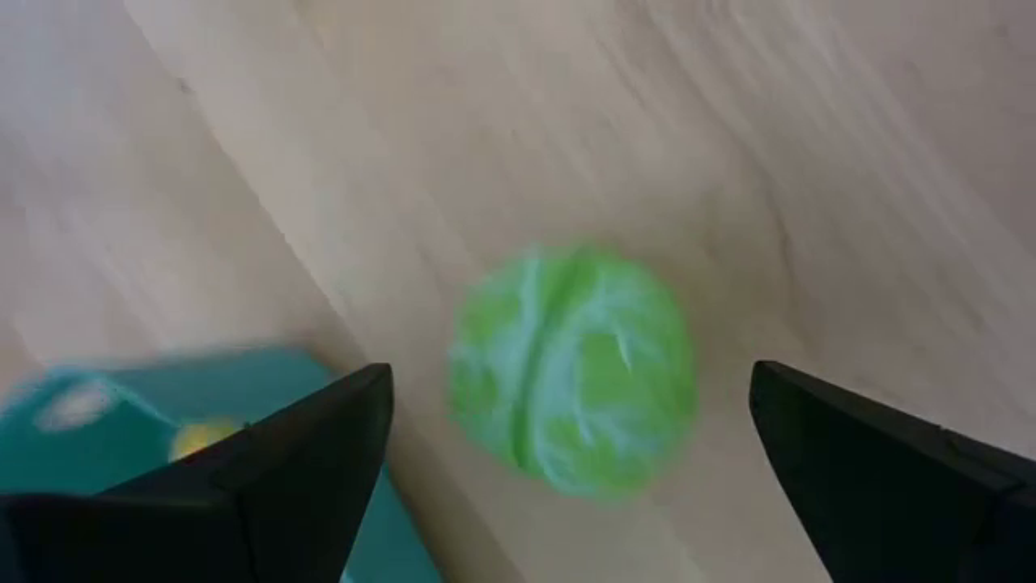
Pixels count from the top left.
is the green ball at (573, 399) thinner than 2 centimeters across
No
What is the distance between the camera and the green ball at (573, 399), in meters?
0.094 meters
